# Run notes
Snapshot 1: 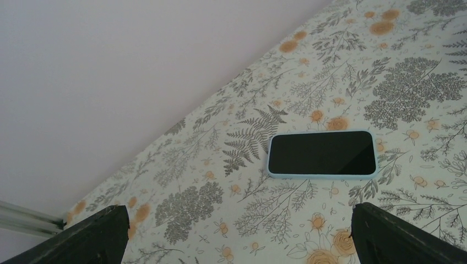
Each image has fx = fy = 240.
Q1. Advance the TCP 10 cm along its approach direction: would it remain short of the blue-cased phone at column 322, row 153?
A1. yes

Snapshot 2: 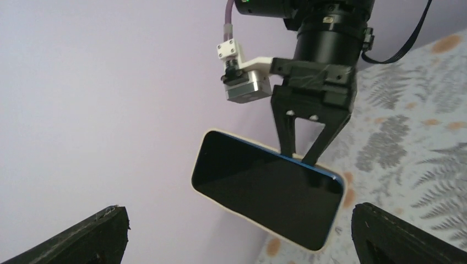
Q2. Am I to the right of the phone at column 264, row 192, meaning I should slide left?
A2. no

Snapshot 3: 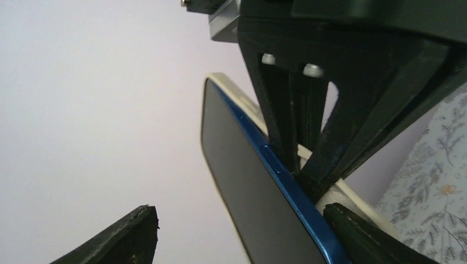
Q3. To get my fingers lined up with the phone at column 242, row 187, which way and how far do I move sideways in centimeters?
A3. right 0.2 cm

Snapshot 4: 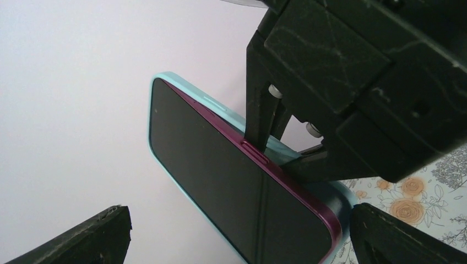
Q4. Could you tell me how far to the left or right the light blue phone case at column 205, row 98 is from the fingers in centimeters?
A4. left 2.0 cm

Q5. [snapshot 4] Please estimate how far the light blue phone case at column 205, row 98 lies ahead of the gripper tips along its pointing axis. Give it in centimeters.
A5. about 6.6 cm

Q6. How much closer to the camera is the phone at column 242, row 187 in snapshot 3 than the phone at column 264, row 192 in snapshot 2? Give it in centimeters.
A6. 8.9 cm

